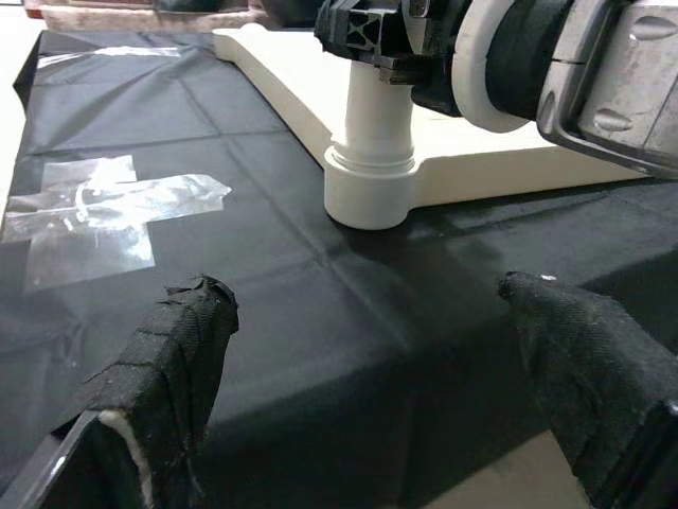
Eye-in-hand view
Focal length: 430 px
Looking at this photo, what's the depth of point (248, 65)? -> 51.9 centimetres
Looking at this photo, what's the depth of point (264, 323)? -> 18.8 centimetres
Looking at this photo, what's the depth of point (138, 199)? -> 27.1 centimetres
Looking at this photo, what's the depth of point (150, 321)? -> 7.5 centimetres
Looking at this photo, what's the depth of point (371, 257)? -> 23.5 centimetres
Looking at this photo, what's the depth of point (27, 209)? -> 25.2 centimetres
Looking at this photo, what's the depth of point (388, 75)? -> 17.4 centimetres
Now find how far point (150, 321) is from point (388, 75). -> 13.9 centimetres
